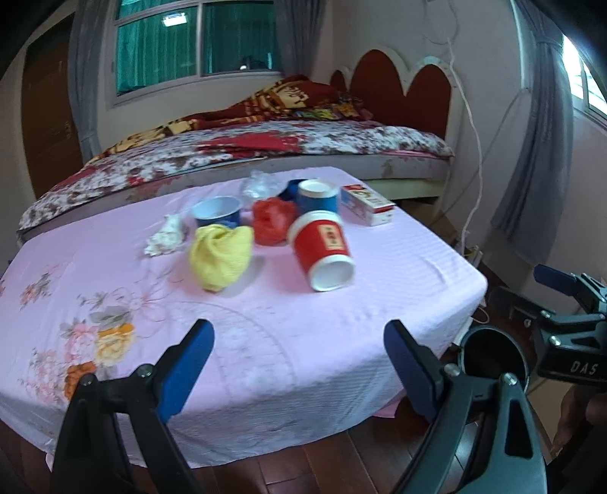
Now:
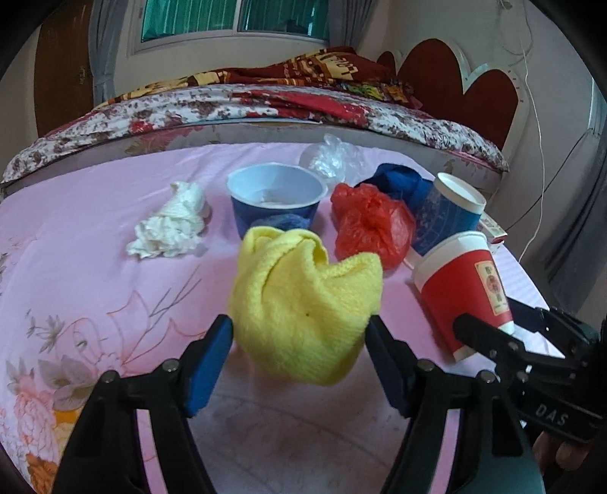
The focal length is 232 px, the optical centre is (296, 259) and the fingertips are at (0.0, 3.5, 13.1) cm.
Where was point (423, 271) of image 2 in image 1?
[290, 237]
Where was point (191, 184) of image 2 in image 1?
[175, 214]
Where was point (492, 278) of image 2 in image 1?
[331, 232]
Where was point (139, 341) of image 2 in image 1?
[151, 289]
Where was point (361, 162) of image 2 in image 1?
[279, 183]
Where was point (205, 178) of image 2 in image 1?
[184, 212]
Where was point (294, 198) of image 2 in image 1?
[226, 212]
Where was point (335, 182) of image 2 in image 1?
[258, 199]
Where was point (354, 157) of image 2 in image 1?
[273, 181]
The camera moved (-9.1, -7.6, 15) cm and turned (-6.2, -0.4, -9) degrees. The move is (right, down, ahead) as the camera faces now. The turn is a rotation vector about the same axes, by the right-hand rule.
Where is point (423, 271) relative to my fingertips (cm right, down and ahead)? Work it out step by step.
Same point in image 1: (290, 237)
Lens distortion: too large to triangulate
Estimated depth ≈ 15.5 cm
Right of the camera ≈ 9.4 cm
Down from the camera ≈ 0.9 cm
From the fingertips = (right, down, depth) − fingertips = (9.4, 0.9, 15.5) − (0.0, 3.5, 13.1) = (9.4, -2.6, 2.4) cm
Would closing now pinch that exact spot? no
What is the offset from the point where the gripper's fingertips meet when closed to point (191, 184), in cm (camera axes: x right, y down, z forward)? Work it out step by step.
Same point in image 1: (175, 214)
Lens distortion: too large to triangulate
Estimated depth ≈ 19.5 cm
Right of the camera ≈ -9.9 cm
Down from the camera ≈ -7.1 cm
From the fingertips = (right, down, depth) − fingertips = (-9.9, -7.1, 19.5) − (0.0, 3.5, 13.1) = (-9.9, -10.6, 6.4) cm
Would closing now pinch that exact spot? no
